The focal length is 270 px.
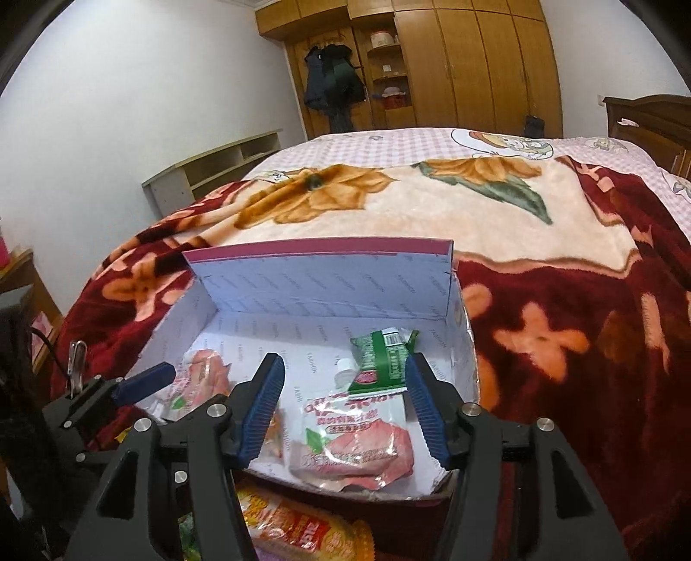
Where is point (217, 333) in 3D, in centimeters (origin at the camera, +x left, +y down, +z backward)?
(14.8, 5.0, -27.7)

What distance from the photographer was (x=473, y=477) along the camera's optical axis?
0.156 feet

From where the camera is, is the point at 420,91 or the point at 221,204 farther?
the point at 420,91

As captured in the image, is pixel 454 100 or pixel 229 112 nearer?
pixel 229 112

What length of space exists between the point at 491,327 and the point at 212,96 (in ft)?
7.86

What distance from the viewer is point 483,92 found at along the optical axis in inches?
69.09

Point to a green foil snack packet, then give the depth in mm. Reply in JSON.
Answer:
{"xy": [385, 363], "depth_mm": 169}

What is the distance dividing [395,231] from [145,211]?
1.58 metres

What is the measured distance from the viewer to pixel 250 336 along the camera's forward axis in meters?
0.26

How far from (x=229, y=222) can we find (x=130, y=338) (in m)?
0.31

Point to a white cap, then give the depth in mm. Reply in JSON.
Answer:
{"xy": [345, 375], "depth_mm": 207}

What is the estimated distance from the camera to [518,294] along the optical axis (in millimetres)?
236

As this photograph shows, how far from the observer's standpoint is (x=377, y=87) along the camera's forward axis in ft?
7.78

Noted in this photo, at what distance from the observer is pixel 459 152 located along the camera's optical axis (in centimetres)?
60.4

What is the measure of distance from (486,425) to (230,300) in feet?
0.96

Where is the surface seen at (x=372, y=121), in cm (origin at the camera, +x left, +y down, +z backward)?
(-31.0, -200.2, -268.4)

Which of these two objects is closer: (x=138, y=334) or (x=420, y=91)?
(x=138, y=334)

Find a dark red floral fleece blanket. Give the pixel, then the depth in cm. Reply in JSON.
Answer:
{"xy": [562, 302], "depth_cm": 20.6}

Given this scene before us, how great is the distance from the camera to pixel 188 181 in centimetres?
120.7

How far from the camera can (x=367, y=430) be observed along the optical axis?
141 mm
